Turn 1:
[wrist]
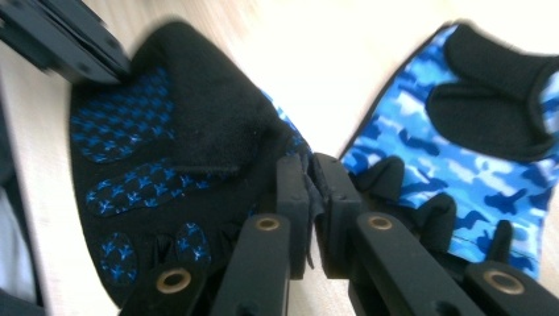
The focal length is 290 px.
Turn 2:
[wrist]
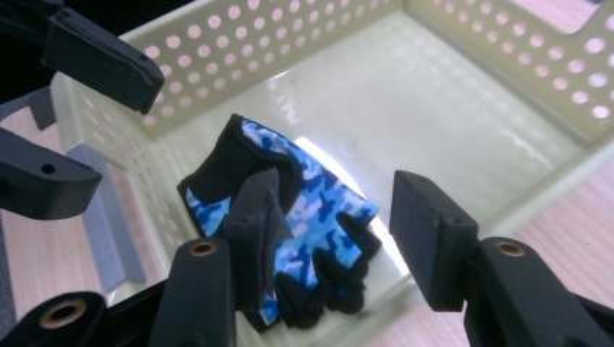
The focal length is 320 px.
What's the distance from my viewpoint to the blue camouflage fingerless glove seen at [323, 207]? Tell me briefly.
Approximately 18.8 cm.
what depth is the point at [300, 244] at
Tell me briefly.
Somewhere near 18.5 cm.
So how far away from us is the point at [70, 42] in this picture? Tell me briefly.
Roughly 11.3 cm from the viewpoint.
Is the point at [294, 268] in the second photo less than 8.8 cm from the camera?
no
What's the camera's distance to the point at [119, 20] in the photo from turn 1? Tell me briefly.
15.3 cm.
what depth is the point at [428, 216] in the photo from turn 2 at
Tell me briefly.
It's roughly 7.9 cm from the lens.
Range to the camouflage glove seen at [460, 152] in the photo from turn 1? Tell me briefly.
Approximately 12.2 cm.
